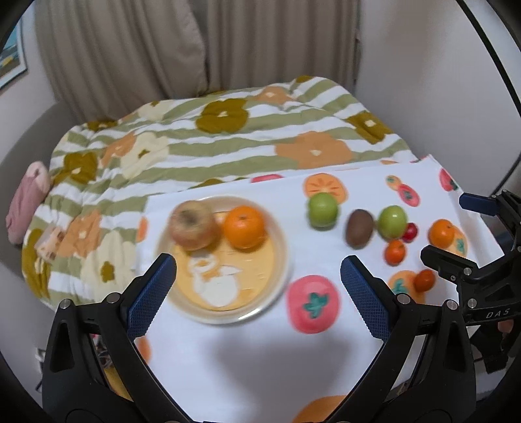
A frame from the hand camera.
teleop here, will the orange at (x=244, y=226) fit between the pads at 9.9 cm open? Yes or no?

yes

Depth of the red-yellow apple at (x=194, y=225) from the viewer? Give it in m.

about 0.254 m

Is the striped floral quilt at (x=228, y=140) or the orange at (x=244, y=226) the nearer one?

the orange

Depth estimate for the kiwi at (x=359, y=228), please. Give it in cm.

about 27.0 cm

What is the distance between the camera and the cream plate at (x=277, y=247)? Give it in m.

about 0.281 m

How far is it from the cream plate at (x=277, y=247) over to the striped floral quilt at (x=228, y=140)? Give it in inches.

about 23.5 in

